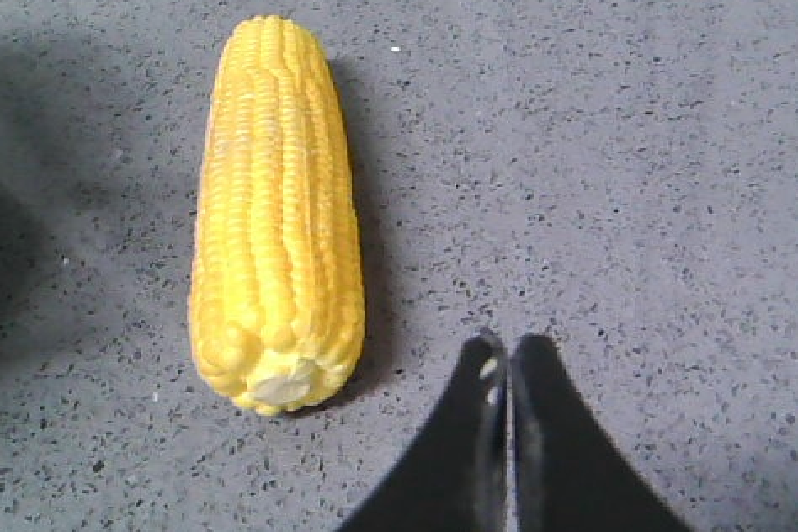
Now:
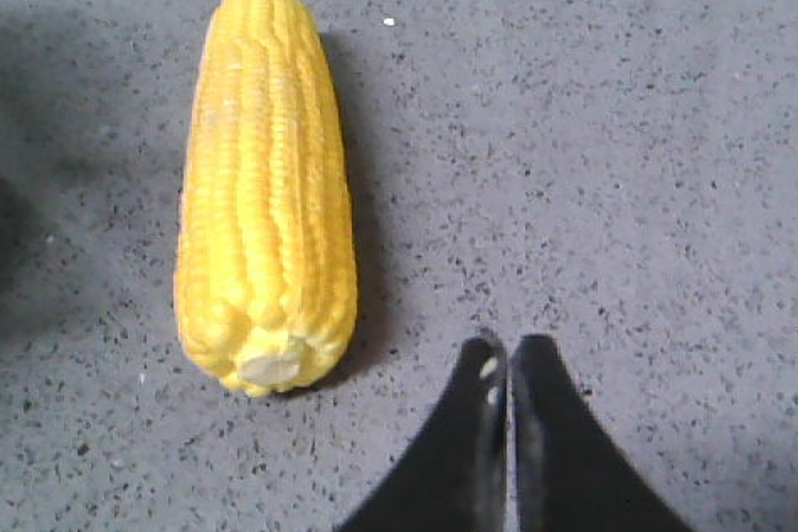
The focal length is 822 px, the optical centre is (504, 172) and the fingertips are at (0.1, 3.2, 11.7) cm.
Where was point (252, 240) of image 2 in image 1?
[264, 266]
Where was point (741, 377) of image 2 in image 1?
[736, 398]
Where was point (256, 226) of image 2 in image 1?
[269, 252]
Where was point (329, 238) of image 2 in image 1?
[337, 262]
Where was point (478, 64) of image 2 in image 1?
[482, 91]
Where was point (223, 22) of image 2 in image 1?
[235, 53]
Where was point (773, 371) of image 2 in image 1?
[767, 391]
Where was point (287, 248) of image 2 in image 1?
[297, 273]
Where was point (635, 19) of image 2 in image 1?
[634, 47]
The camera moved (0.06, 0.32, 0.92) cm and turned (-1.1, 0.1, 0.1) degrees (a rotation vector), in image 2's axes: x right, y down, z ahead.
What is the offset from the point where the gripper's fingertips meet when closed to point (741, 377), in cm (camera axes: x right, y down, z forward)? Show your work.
Same point in image 1: (736, 398)
Lens distortion: small
Without the rotation = (736, 398) rotated by (1.1, -0.1, -0.1) degrees = (734, 381)
Shift in x = 734 − 741 = -7 px, too small to triangulate
Depth ≈ 23.7 cm
Right of the camera = (x − centre x) × depth ÷ focal length = (741 − 504) × 23.7 ÷ 822 = 6.8 cm
Down from the camera = (y − centre y) × depth ÷ focal length = (377 − 172) × 23.7 ÷ 822 = 5.9 cm
Offset = (right, down, depth) − fingertips = (6.8, 5.9, 23.7) − (0.1, 3.2, 11.7) = (6.7, 2.7, 12.0) cm
Is that point where the fingertips would close? no
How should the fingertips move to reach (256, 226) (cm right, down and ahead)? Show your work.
Same point in image 1: (269, 252)
Lens distortion: small
Without the rotation = (269, 252) rotated by (1.1, -0.1, -0.1) degrees = (268, 237)
Shift in x = 268 − 256 = 12 px
Pixels from centre = 268 − 504 = -236 px
Depth = (focal length × move right − pixels from centre × move ahead) ÷ shift = (822 × 0.06 − (-236) × 0.92) ÷ 12 = (49.32 − (-217.12)) ÷ 12 = 266.44 ÷ 12 = 22.2 cm
Right of the camera = (x − centre x) × depth ÷ focal length = (256 − 504) × 22.2 ÷ 822 = -6.7 cm
Down from the camera = (y − centre y) × depth ÷ focal length = (226 − 172) × 22.2 ÷ 822 = 1.5 cm
Offset = (right, down, depth) − fingertips = (-6.7, 1.5, 22.2) − (0.1, 3.2, 11.7) = (-6.8, -1.7, 10.5) cm
Is that point where the fingertips would close? no
